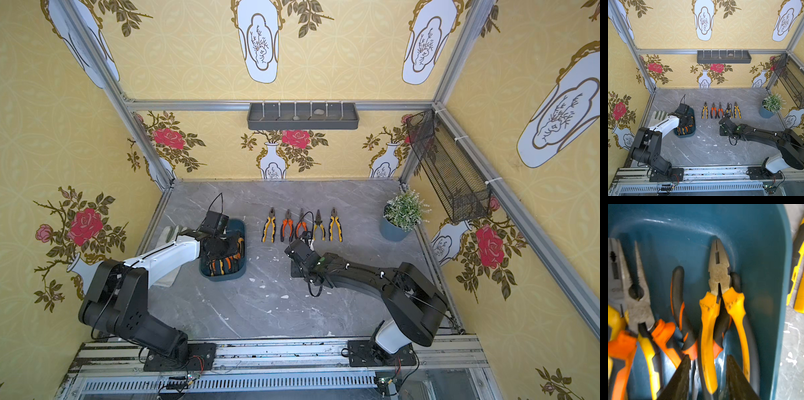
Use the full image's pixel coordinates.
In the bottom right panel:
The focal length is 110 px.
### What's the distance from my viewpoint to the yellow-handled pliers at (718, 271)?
Somewhere near 11.3 cm.

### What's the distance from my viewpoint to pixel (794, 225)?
Somewhere near 15.7 cm.

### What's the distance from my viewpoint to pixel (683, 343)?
Somewhere near 11.3 cm.

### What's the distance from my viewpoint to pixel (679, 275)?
Somewhere near 10.6 cm.

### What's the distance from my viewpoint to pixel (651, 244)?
Somewhere near 11.3 cm.

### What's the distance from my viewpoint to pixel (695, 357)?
Somewhere near 11.3 cm.

